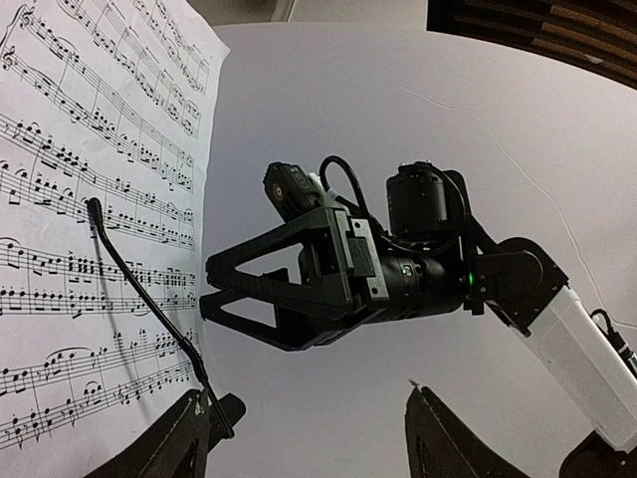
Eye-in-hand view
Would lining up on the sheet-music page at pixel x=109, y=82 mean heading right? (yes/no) No
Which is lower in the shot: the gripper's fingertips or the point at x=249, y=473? The point at x=249, y=473
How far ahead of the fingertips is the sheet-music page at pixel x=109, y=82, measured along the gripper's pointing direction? 0.097 m
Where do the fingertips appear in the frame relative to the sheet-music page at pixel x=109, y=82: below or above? Below
